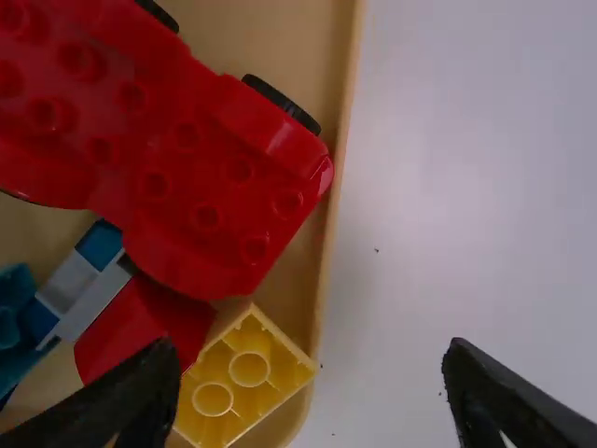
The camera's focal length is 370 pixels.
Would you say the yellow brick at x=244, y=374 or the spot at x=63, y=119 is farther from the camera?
The yellow brick at x=244, y=374
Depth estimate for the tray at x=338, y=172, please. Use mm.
115mm
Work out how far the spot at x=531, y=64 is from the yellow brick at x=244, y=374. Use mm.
141mm
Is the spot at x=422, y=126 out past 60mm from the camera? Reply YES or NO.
YES
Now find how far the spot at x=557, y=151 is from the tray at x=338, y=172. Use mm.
84mm
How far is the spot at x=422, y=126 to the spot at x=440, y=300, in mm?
67mm
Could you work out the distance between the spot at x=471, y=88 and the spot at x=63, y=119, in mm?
124mm
